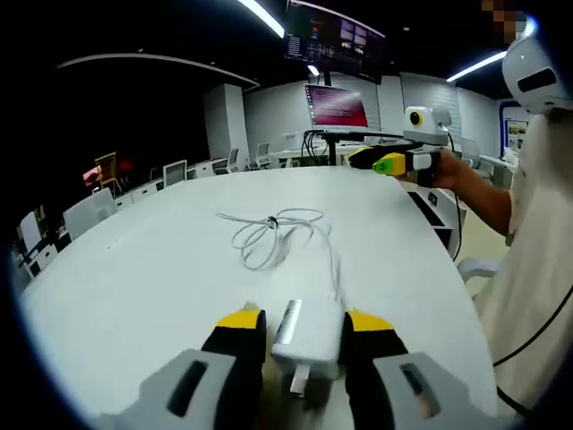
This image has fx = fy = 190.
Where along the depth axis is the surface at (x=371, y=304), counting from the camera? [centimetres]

13.3

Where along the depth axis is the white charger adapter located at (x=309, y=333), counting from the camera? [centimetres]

8.2

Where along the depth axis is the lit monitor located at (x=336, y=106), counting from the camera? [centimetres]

77.3

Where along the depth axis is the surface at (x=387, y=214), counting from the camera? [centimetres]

27.6

